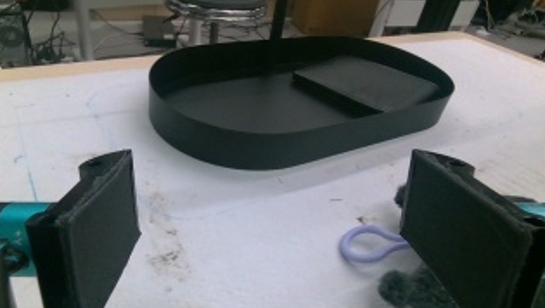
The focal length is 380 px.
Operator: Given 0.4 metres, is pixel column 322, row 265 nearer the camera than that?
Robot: yep
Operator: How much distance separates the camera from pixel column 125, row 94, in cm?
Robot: I'd say 31.1 centimetres.
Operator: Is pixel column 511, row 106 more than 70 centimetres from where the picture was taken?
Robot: nope
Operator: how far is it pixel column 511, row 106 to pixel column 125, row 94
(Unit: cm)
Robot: approx 40.3 centimetres
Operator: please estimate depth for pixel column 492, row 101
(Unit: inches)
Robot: 17.3 inches or so.
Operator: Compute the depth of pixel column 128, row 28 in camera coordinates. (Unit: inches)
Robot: Looks like 81.3 inches.
